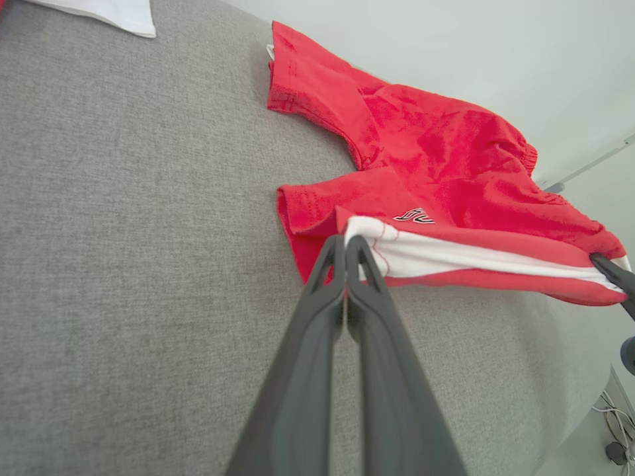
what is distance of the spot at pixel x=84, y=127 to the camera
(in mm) 155
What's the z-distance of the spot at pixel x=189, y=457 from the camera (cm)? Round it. 13
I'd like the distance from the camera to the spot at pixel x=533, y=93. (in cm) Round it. 73
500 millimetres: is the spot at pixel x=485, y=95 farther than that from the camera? yes
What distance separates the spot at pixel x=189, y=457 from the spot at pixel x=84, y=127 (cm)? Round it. 15
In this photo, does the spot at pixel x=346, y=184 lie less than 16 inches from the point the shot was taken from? yes
